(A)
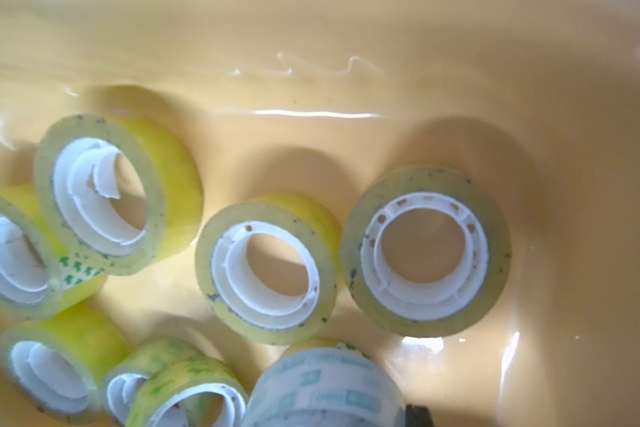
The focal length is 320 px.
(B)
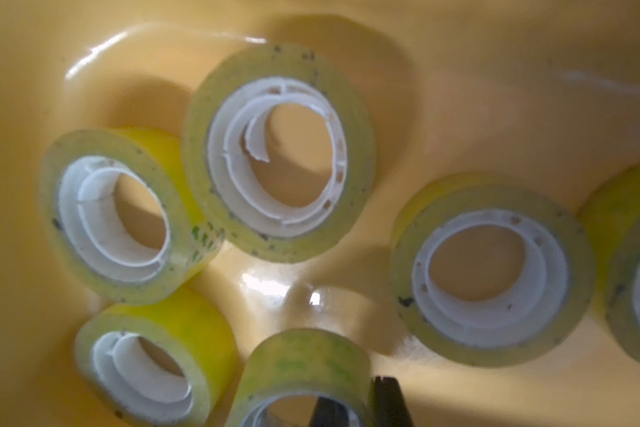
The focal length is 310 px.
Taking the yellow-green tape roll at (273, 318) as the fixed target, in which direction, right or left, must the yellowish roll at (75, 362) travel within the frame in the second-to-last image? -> right
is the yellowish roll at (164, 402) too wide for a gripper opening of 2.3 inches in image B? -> No.
